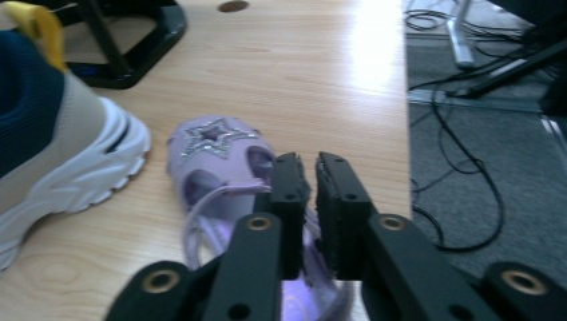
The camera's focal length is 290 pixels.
<question>Tell me the distance between the surface at (491,94) and the surface at (32,106).
1) 89.2 cm
2) 147.6 cm</question>
<answer>2</answer>
<question>What distance is the surface at (491,94) from the camera at?
1) 234.2 cm
2) 120.7 cm</question>
<answer>2</answer>
<question>Taking depth into account, what's the distance between the surface at (527,90) and the surface at (355,48)?
1) 129.8 cm
2) 840.1 cm
3) 450.8 cm
4) 241.9 cm</question>
<answer>1</answer>
